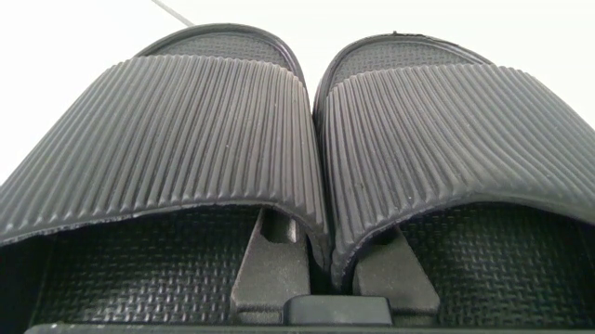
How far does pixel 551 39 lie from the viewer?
0.900 feet

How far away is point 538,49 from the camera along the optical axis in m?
0.271

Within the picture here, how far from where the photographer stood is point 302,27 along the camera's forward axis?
29.8 centimetres

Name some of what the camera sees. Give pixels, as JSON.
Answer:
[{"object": "black slippers", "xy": [214, 130]}]

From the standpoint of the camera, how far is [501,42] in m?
0.276
